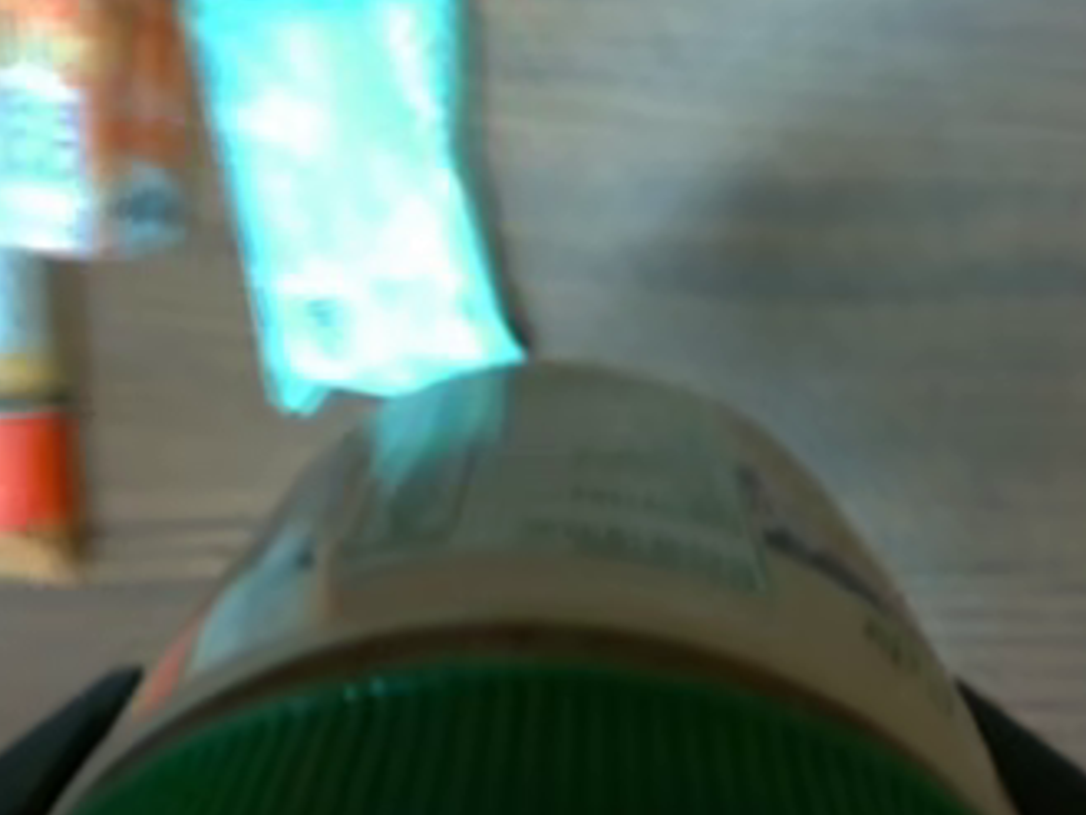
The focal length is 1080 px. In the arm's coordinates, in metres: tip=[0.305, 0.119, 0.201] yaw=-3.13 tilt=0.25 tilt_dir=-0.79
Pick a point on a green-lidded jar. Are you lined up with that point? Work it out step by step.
Green-lidded jar: pixel (549, 697)
Spot straight below the gripper: (684, 271)
Error right in the image ≈ 0.005 m (as if seen from straight overhead; perspective puts the point's pixel left of the landing spot)
Error up in the image ≈ 0.022 m (as if seen from straight overhead; perspective puts the point's pixel below the landing spot)
Image right, in the arm's axes = (cos(yaw), sin(yaw)) = (cos(-3.13), sin(-3.13)) = (-1.000, -0.012)
Image up, in the arm's axes = (-sin(yaw), cos(yaw)) = (0.012, -1.000)
Move = error right * image right + error up * image up = 0.005 * (-1.000, -0.012) + 0.022 * (0.012, -1.000) = (-0.005, -0.022) m
New position = tip + move = (0.305, 0.119) + (-0.005, -0.022) = (0.300, 0.097) m
Length of the move = sqrt((-0.005)^2 + (-0.022)^2) = 0.023 m
Lined up (within 0.02 m)? 0.023 >= 0.02, so no
